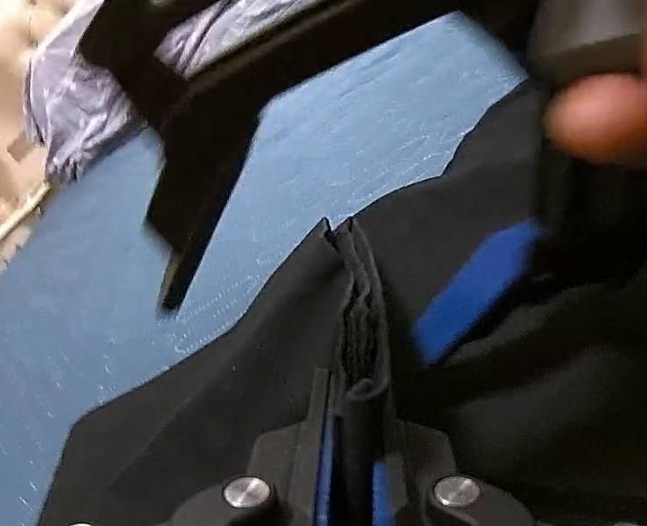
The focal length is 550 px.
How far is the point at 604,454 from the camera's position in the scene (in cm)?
13.1

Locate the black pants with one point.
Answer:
[580,406]

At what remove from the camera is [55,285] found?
74.0 cm

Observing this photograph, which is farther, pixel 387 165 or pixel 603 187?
pixel 387 165

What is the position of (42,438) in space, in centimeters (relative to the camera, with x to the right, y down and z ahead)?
(-24.2, 15.0, 40.5)

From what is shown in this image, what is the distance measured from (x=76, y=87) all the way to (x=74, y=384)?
3.892 ft

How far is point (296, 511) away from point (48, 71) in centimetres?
161.5

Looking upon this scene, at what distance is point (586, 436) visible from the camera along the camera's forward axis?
5.39 inches

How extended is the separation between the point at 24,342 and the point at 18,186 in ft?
5.20

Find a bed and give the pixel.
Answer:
(226,240)

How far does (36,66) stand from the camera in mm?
1365

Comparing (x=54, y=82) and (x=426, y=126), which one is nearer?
(x=426, y=126)

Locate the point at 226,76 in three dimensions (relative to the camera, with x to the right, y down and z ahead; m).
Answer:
(-0.019, -0.035, 0.099)

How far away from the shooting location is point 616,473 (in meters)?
0.12

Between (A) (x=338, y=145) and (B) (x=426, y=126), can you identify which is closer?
(B) (x=426, y=126)

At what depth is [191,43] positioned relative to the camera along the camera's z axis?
4.076 feet

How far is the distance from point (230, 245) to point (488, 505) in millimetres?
403

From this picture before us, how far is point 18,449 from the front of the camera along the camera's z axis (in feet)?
1.37

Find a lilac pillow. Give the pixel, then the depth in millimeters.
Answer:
(217, 26), 1217 millimeters

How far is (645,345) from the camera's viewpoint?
144 mm
